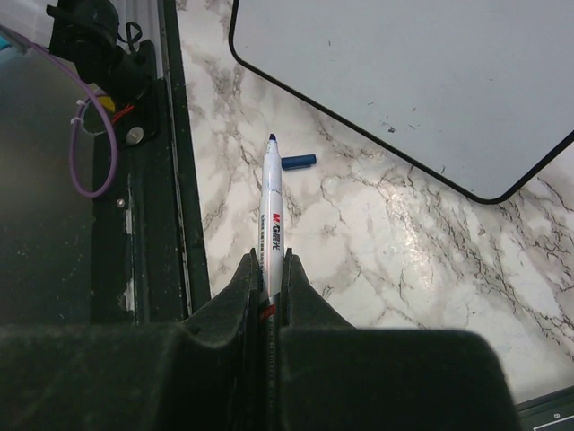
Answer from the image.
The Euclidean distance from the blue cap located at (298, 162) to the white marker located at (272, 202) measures 0.259 meters.
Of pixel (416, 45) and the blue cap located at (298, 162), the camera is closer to pixel (416, 45).
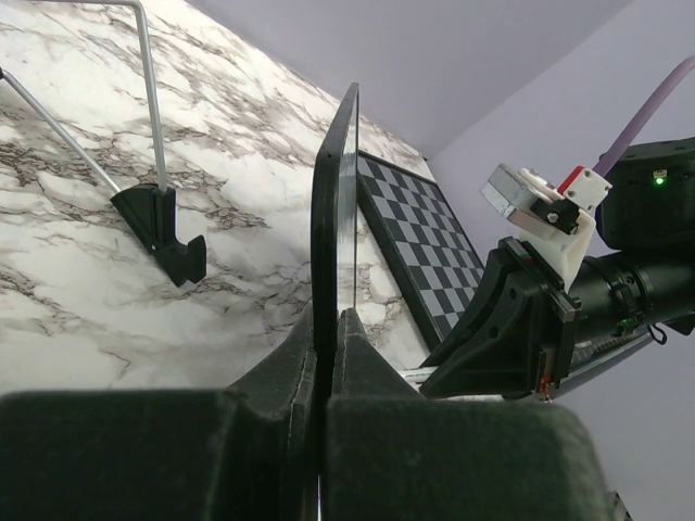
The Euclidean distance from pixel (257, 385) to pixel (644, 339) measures 0.602 meters.
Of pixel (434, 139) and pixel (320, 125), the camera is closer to pixel (320, 125).
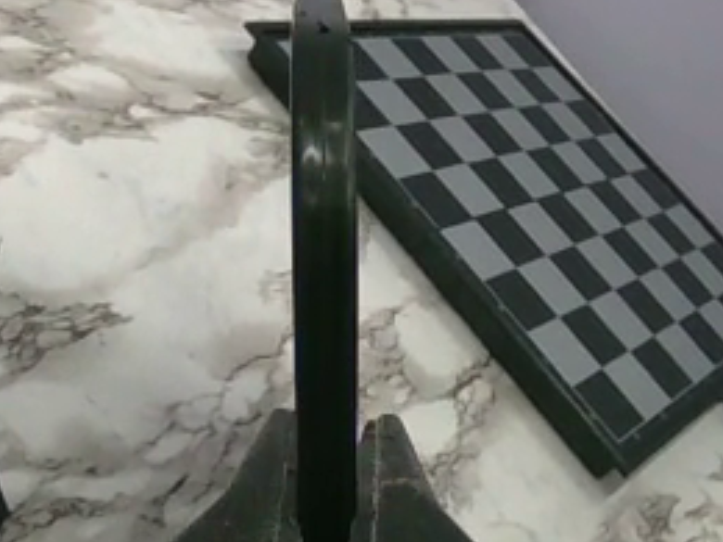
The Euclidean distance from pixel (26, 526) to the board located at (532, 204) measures 0.387 meters.
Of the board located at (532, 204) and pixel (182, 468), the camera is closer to pixel (182, 468).
